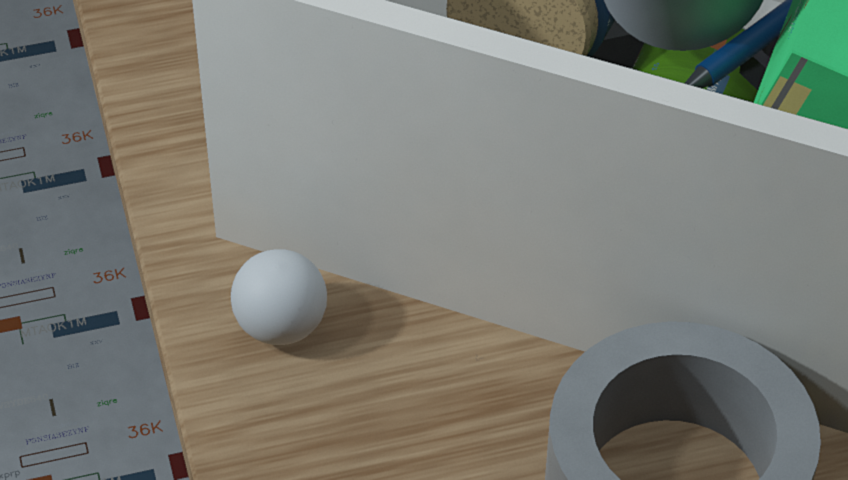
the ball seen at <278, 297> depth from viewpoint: 1.001 m.
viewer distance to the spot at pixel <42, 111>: 2.196 m.
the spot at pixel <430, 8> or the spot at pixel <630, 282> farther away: The spot at pixel <430, 8>.
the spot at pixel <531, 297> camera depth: 1.016 m.
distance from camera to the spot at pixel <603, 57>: 1.127 m.
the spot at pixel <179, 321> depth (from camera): 1.040 m.
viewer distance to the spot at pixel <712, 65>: 1.002 m.
